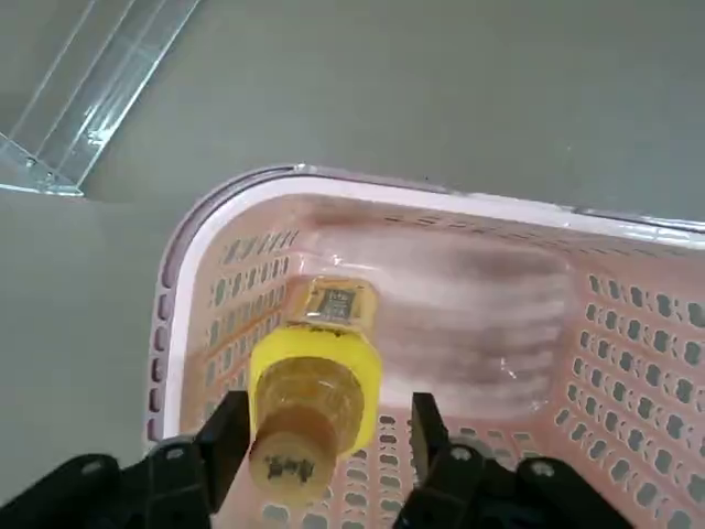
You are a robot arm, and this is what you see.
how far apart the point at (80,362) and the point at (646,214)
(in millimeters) The distance of the point at (80,362) from the point at (646,214) is about 500 mm.
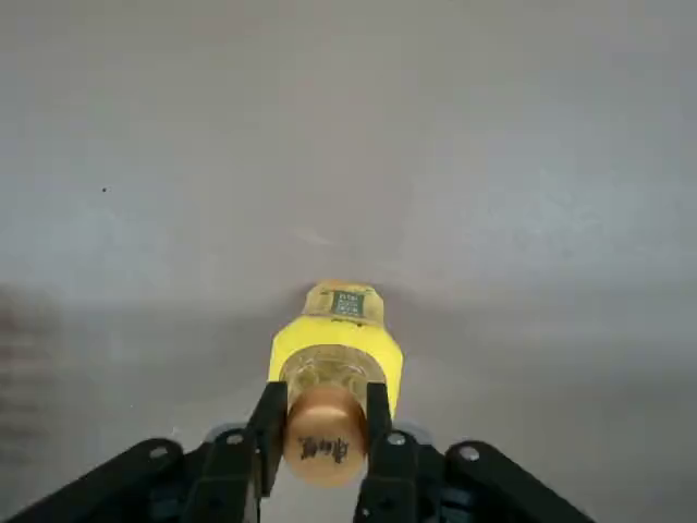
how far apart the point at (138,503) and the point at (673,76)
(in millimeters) The distance of the point at (138,503) from the point at (673,76) is about 491 mm.
